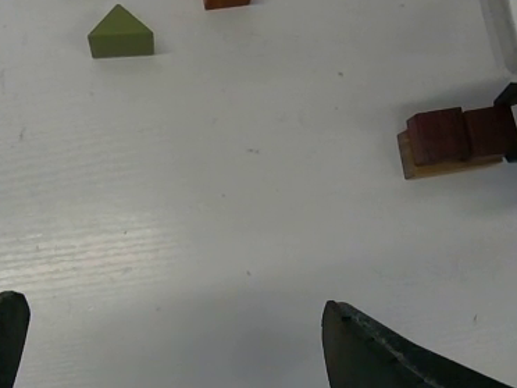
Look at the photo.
- Please check if the olive-green triangle near x=120, y=35's width goes beyond 0.8 inches. Yes or no?
- yes
- please estimate depth for the olive-green triangle near x=120, y=35
Measure in inches.
- roughly 12.4 inches
